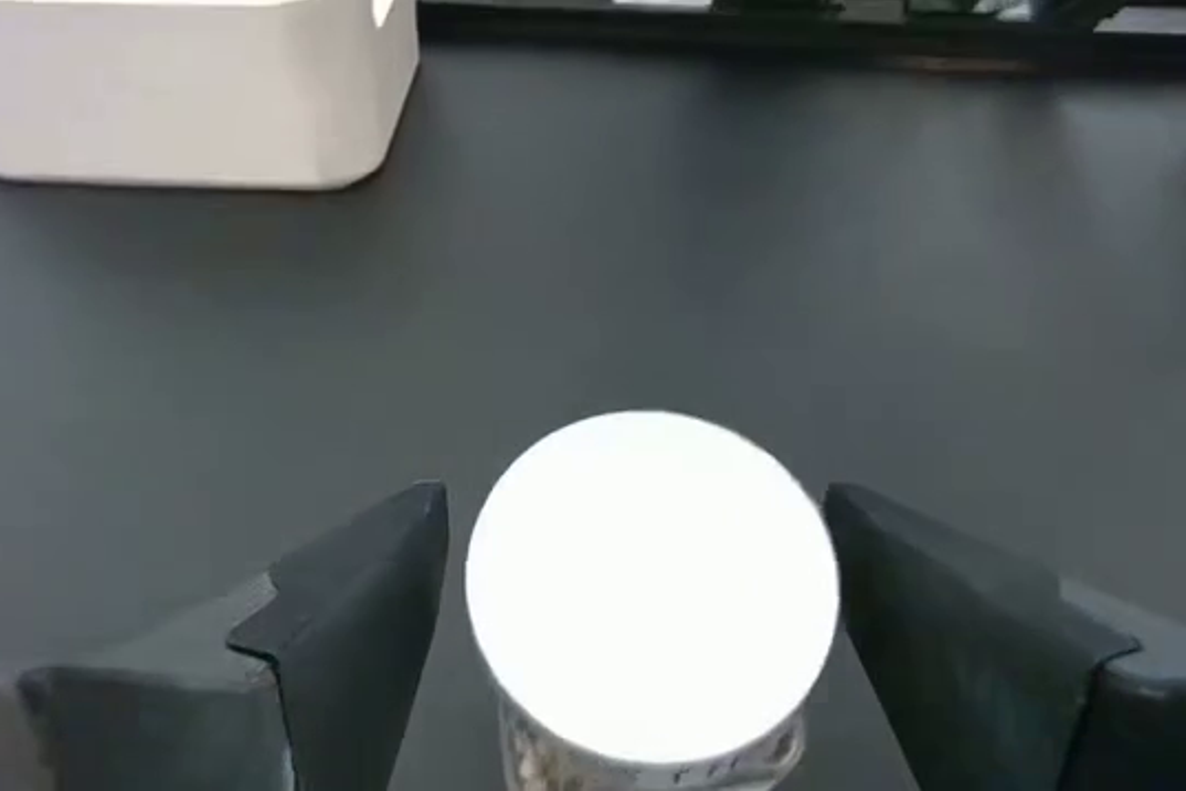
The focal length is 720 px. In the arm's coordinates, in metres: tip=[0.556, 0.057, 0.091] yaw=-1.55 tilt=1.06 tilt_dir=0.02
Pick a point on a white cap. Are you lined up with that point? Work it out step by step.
White cap: at (654, 582)
Spot straight below the gripper: (635, 525)
Gap right in the image ≈ 0.000 m
Gap up in the image ≈ -0.019 m
Image right, in the arm's axes = (cos(yaw), sin(yaw)) = (cos(-1.55), sin(-1.55)) = (0.021, -1.000)
Image up, in the arm's axes = (-sin(yaw), cos(yaw)) = (1.000, 0.021)
Move = gap right * image right + gap up * image up = 0.000 * (0.021, -1.000) + (-0.019) * (1.000, 0.021) = (-0.019, 0.000) m
New position = tip + move = (0.556, 0.057) + (-0.019, 0.000) = (0.537, 0.057) m
Distance to move = sqrt((-0.019)^2 + 0.000^2) = 0.019 m
Lined up (within 0.02 m)? 0.019 < 0.02, so yes
